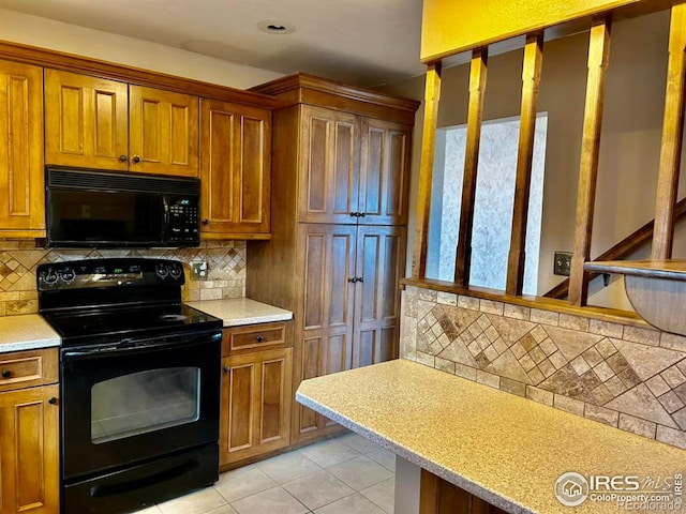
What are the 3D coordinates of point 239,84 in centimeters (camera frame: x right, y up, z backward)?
(-68, 113, -328)

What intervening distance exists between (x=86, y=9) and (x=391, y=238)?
214cm

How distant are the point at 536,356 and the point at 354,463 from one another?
1.79 meters

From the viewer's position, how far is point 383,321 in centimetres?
342

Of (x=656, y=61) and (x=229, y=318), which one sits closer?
(x=656, y=61)

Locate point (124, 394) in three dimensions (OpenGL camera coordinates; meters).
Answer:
(-1.04, -0.66, -2.39)

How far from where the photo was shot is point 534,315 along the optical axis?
1.59 metres

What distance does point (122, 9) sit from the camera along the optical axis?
2.41m

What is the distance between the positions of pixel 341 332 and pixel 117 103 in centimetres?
183

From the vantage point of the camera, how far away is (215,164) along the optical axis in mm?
2867

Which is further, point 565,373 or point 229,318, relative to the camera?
point 229,318

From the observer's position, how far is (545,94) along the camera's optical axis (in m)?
2.65

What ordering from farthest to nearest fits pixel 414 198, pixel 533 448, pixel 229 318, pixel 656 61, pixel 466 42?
pixel 414 198 > pixel 229 318 > pixel 656 61 > pixel 466 42 > pixel 533 448

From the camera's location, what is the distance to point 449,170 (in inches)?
148

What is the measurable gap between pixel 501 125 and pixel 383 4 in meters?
1.87

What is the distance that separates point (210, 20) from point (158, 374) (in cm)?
179

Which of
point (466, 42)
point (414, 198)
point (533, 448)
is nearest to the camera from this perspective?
point (533, 448)

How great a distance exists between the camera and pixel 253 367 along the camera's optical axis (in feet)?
9.36

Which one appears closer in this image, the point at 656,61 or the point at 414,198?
the point at 656,61

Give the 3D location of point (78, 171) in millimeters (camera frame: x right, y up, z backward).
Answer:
(-1281, 413, -2430)

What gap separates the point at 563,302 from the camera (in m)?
1.56

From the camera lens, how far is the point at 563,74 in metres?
2.57

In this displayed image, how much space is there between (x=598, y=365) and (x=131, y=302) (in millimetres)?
2421
